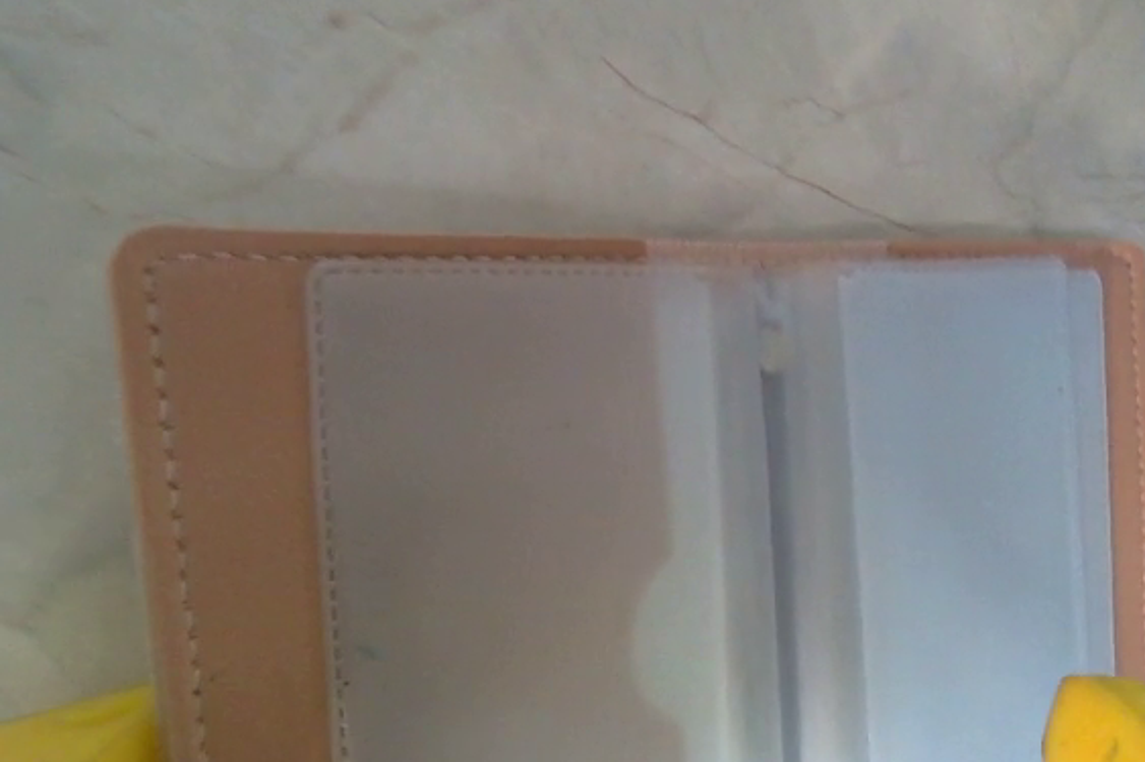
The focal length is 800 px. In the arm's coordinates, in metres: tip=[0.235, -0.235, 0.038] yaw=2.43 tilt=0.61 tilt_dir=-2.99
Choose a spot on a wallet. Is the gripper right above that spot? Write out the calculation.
Wallet: at (590, 569)
Spot straight below the gripper: (590, 676)
Error right in the image: about 0.000 m
Error up in the image: about 0.015 m
Image right, in the arm's axes = (cos(yaw), sin(yaw)) = (cos(2.43), sin(2.43)) = (-0.757, 0.653)
Image up, in the arm's axes = (-sin(yaw), cos(yaw)) = (-0.653, -0.757)
Move = error right * image right + error up * image up = 0.000 * (-0.757, 0.653) + 0.015 * (-0.653, -0.757) = (-0.010, -0.011) m
New position = tip + move = (0.235, -0.235) + (-0.010, -0.011) = (0.225, -0.246) m
Length of the move = sqrt((-0.010)^2 + (-0.011)^2) = 0.015 m
Lined up (within 0.02 m)? 0.015 < 0.02, so yes
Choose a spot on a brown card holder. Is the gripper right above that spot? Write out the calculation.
Brown card holder: at (228, 313)
Spot straight below the gripper: (590, 676)
Error right in the image: about -0.044 m
Error up in the image: about 0.048 m
Image right, in the arm's axes = (cos(yaw), sin(yaw)) = (cos(2.43), sin(2.43)) = (-0.757, 0.653)
Image up, in the arm's axes = (-sin(yaw), cos(yaw)) = (-0.653, -0.757)
Move = error right * image right + error up * image up = -0.044 * (-0.757, 0.653) + 0.048 * (-0.653, -0.757) = (0.002, -0.065) m
New position = tip + move = (0.235, -0.235) + (0.002, -0.065) = (0.237, -0.300) m
Length of the move = sqrt(0.002^2 + (-0.065)^2) = 0.065 m
Lined up (within 0.02 m)? 0.065 >= 0.02, so no
